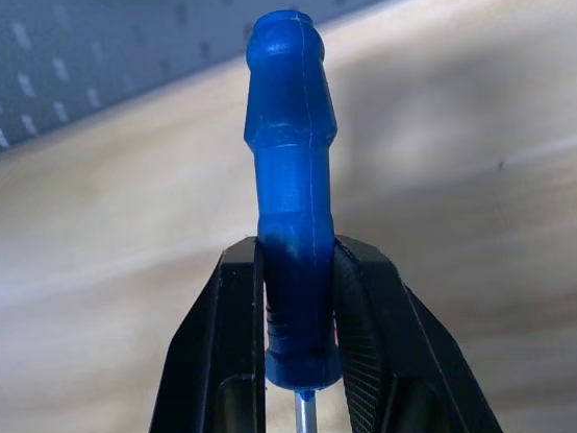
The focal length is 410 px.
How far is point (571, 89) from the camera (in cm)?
15.3
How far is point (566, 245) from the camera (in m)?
0.13
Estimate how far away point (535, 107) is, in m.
0.15
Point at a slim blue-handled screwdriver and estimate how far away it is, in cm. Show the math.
Position in the image: (291, 179)
Opposite edges: (257, 236), (333, 235)
Size in pixels = sqrt((333 - 257)**2 + (236 - 235)**2) = 76 px
Actual size ~ 1.7 cm
Depth = focal length * actual size / size in pixels = 410 * 1.7 / 76 = 9.2 cm
